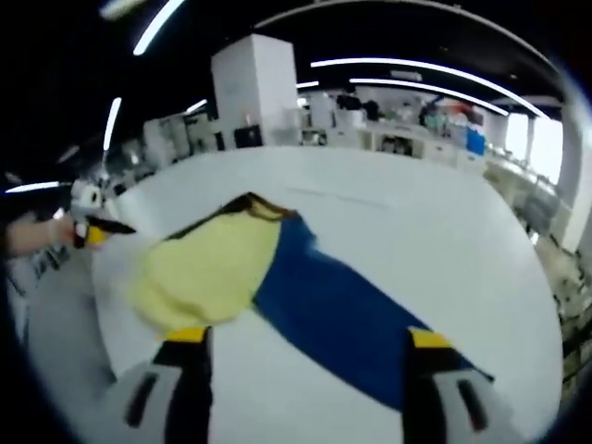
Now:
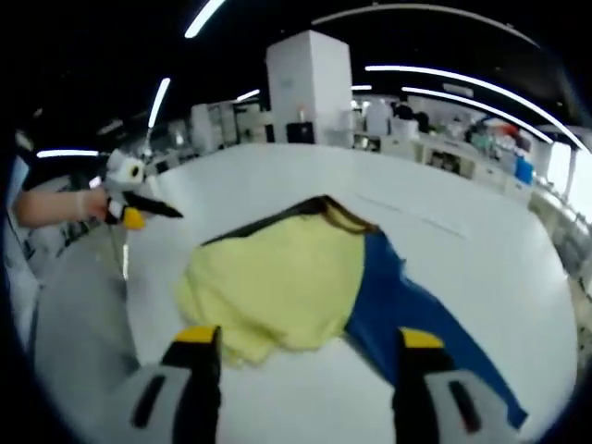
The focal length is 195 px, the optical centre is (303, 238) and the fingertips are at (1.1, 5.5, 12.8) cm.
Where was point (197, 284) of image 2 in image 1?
[147, 285]
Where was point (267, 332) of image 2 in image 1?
[194, 311]
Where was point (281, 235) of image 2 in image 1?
[209, 232]
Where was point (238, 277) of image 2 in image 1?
[171, 270]
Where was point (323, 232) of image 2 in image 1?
[244, 224]
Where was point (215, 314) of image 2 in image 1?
[160, 306]
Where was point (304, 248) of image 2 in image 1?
[227, 240]
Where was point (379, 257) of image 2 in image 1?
[291, 237]
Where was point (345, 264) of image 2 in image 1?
[260, 247]
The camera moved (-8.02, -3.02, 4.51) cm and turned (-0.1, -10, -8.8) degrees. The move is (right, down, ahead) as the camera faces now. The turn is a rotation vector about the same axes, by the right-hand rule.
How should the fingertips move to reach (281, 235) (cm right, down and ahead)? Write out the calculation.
Match in image 1: (209, 232)
Lens distortion: too large to triangulate
Depth by eye ≈ 32.4 cm
Right of the camera = (x − centre x) × depth / focal length = (281 − 303) × 32.4 / 195 = -3.7 cm
Down from the camera = (y − centre y) × depth / focal length = (235 − 238) × 32.4 / 195 = -0.5 cm
Offset = (right, down, depth) − fingertips = (-3.7, -0.5, 32.4) − (1.1, 5.5, 12.8) = (-4.8, -6.0, 19.6) cm
If I closed now, would that point be between the fingertips? no
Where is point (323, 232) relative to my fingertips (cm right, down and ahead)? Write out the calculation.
Match in image 1: (244, 224)
Lens distortion: small
Corrected for the turn = (244, 224) rotated by (0.1, 10, 8.8) degrees = (282, 218)
Parallax in x = 282 − 323 = -41 px
Pixels from centre = 282 − 303 = -21 px
Depth = (focal length × move right − pixels from centre × move ahead) / parallax = (195 × (-8.02) − (-21) × 4.51) / (-41) = (-1563.9 − (-94.71)) / (-41) = -1469.19 / (-41) = 35.8 cm
Right of the camera = (x − centre x) × depth / focal length = (323 − 303) × 35.8 / 195 = 3.7 cm
Down from the camera = (y − centre y) × depth / focal length = (232 − 238) × 35.8 / 195 = -1.1 cm
Offset = (right, down, depth) − fingertips = (3.7, -1.1, 35.8) − (1.1, 5.5, 12.8) = (2.6, -6.6, 23.0) cm
If I closed now, would that point be between the fingertips? no
